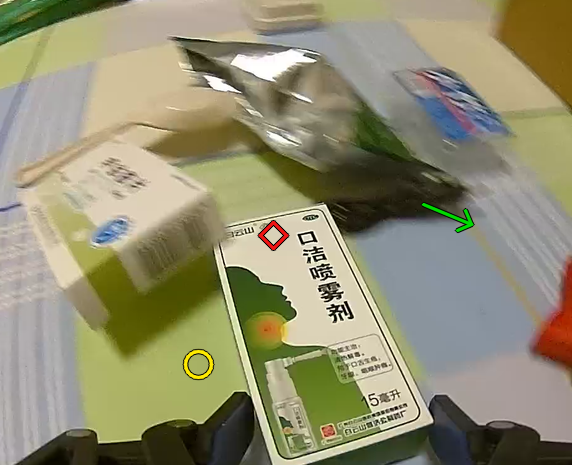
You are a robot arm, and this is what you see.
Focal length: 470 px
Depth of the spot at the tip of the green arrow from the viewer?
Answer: around 250 mm
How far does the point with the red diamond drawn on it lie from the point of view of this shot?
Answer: around 192 mm
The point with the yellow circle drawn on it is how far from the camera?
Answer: around 195 mm
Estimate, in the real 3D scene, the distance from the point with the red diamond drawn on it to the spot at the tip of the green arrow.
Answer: around 124 mm
